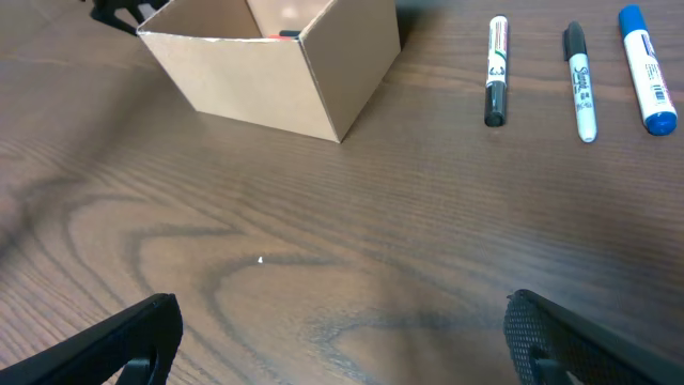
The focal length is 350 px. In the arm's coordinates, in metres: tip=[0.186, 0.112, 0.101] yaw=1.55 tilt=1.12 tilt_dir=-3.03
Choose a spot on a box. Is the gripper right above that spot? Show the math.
Box: pixel (293, 85)
Where the gripper would land: below the picture
Error right in the picture ≈ -0.050 m
Error up in the picture ≈ 0.192 m
Picture right, in the arm's axes = (cos(yaw), sin(yaw)) = (cos(1.55), sin(1.55)) = (0.021, 1.000)
Picture up, in the arm's axes = (-sin(yaw), cos(yaw)) = (-1.000, 0.021)
Move = error right * picture right + error up * picture up = -0.050 * (0.021, 1.000) + 0.192 * (-1.000, 0.021) = (-0.193, -0.046) m
New position = tip + move = (0.186, 0.112) + (-0.193, -0.046) = (-0.007, 0.066) m
Distance to move = sqrt((-0.193)^2 + (-0.046)^2) = 0.198 m
Lined up (within 0.02 m)? 0.198 >= 0.02, so no
